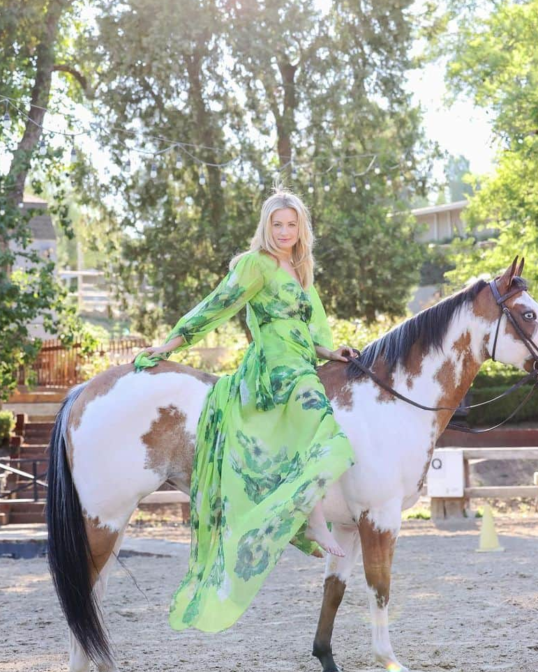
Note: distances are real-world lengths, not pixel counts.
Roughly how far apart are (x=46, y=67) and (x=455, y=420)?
1457 centimetres

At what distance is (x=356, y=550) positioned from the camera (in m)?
5.44

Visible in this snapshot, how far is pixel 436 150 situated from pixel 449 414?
54.2 feet

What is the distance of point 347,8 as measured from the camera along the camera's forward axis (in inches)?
767

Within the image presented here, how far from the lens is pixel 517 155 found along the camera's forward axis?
17.3m

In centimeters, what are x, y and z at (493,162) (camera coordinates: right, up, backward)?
(491, 379, -2152)

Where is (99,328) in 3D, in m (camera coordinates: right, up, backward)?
(-5.44, 0.24, -32.31)

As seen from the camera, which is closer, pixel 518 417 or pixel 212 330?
pixel 212 330

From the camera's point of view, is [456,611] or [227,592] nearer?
[227,592]

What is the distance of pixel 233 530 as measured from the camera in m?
4.67

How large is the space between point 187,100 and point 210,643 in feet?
46.8

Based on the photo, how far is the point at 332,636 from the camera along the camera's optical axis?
20.6 feet

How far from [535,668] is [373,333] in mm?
15876

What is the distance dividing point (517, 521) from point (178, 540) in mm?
4134

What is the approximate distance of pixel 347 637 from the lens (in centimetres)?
625

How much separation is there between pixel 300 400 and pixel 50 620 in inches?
138

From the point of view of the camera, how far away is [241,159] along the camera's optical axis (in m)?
19.0

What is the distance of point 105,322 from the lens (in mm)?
66485

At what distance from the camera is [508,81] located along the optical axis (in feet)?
62.9

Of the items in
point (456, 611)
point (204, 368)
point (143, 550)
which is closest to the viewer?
point (456, 611)

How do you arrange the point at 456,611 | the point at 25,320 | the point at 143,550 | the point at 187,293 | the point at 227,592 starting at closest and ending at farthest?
the point at 227,592, the point at 456,611, the point at 143,550, the point at 25,320, the point at 187,293

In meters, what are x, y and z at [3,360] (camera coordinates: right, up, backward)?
(-4.18, -0.37, -15.91)

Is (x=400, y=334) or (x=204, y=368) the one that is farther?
(x=204, y=368)
